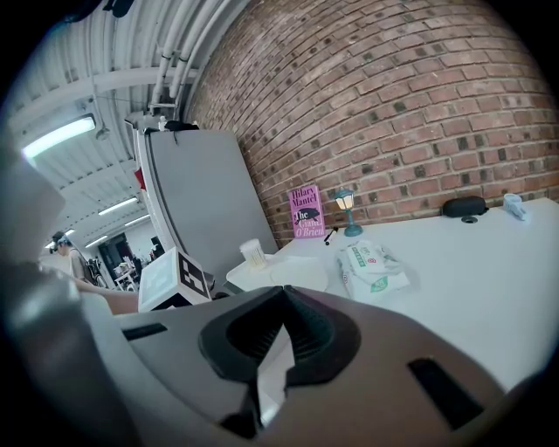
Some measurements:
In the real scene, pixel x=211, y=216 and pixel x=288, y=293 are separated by 0.61 m, point to point.
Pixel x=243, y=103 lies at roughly 0.67 m from the camera.
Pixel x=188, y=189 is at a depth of 0.52 m.
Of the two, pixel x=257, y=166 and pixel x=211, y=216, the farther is pixel x=257, y=166.
